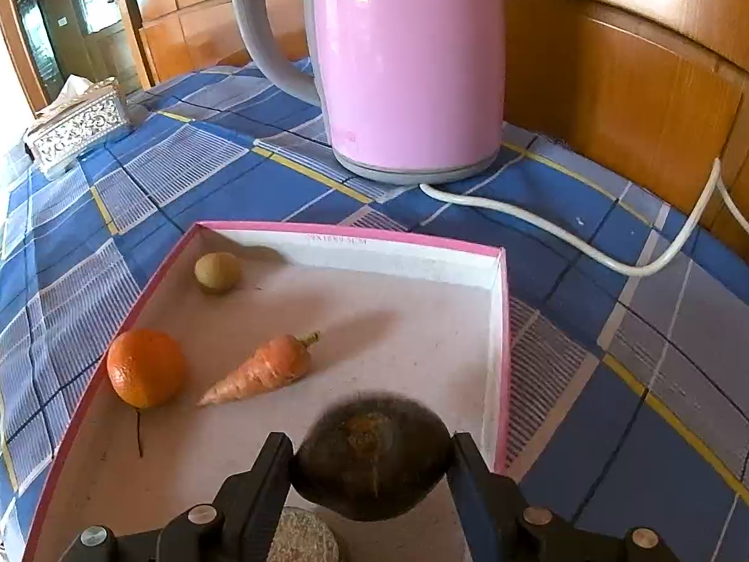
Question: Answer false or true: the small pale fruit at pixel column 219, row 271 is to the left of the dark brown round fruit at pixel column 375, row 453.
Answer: true

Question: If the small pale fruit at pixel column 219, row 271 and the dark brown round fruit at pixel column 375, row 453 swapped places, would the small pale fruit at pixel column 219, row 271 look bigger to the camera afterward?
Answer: yes

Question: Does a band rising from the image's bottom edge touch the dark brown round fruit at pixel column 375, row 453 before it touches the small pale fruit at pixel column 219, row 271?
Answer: yes

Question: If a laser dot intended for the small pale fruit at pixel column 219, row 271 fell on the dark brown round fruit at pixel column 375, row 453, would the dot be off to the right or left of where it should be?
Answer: right

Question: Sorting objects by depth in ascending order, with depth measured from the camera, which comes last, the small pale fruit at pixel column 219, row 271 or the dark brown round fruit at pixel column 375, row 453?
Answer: the small pale fruit

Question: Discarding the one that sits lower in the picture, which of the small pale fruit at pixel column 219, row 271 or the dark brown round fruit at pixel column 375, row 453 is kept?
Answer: the small pale fruit

